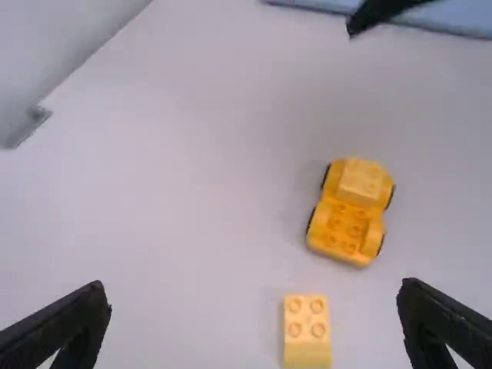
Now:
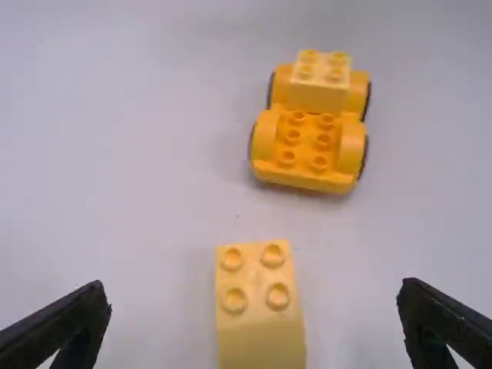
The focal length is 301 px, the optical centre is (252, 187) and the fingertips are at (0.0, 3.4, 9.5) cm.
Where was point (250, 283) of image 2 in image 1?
[304, 320]
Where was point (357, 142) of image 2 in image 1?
[377, 237]
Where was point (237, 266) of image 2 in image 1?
[297, 310]
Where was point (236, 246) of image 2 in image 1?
[297, 297]
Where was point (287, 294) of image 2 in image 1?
[324, 330]
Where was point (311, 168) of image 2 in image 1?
[346, 250]
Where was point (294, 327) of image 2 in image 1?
[327, 347]
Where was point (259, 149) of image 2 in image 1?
[314, 232]
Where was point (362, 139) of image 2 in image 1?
[380, 236]
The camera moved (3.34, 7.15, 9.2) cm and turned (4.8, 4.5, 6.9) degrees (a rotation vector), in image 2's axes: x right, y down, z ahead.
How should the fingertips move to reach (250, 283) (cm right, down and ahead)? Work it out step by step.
Match in image 1: (304, 320)
Lens distortion: small
With the camera's turn undone = (304, 320) rotated by (-4.8, -4.5, -6.9) degrees = (299, 343)
Parallax in y = 343 - 283 = 60 px
Pixels from centre = 343 - 187 = 156 px
Depth = (focal length · move down - pixels from centre · move ahead) / parallax = (301 · 7.15 - 156 · 9.2) / 60 = (2152.15 - 1435.2) / 60 = 716.95 / 60 = 11.9 cm
Right of the camera = (x - centre x) · depth / focal length = (250 - 252) · 11.9 / 301 = -0.1 cm
Down from the camera = (y - centre y) · depth / focal length = (283 - 187) · 11.9 / 301 = 3.8 cm
Offset = (right, down, depth) - fingertips = (-0.1, 3.8, 11.9) - (0.0, 3.4, 9.5) = (-0.1, 0.4, 2.4) cm
Between the fingers? no
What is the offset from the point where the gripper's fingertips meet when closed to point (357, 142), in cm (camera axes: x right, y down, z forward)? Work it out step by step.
Match in image 1: (377, 237)
Lens distortion: small
With the camera's turn undone = (377, 237) rotated by (-4.8, -4.5, -6.9) degrees = (358, 248)
Parallax in y = 248 - 142 = 106 px
Pixels from centre = 248 - 187 = 61 px
Depth = (focal length · move down - pixels from centre · move ahead) / parallax = (301 · 7.15 - 61 · 9.2) / 106 = (2152.15 - 561.2) / 106 = 1590.95 / 106 = 15.0 cm
Right of the camera = (x - centre x) · depth / focal length = (357 - 252) · 15.0 / 301 = 5.2 cm
Down from the camera = (y - centre y) · depth / focal length = (142 - 187) · 15.0 / 301 = -2.2 cm
Offset = (right, down, depth) - fingertips = (5.2, -2.2, 15.0) - (0.0, 3.4, 9.5) = (5.2, -5.6, 5.5) cm
Between the fingers? no
